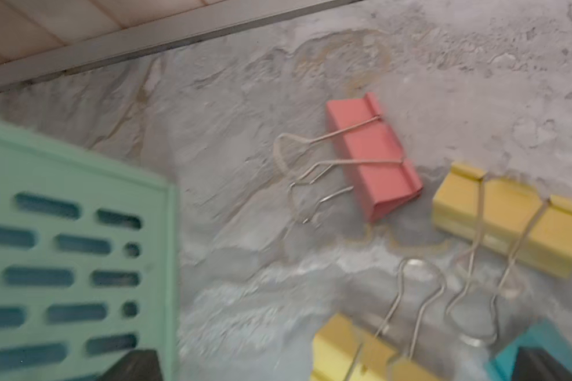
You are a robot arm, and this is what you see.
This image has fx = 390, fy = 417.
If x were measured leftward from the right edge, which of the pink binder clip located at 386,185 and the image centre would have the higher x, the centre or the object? The centre
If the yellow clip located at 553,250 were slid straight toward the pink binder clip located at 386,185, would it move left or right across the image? Left
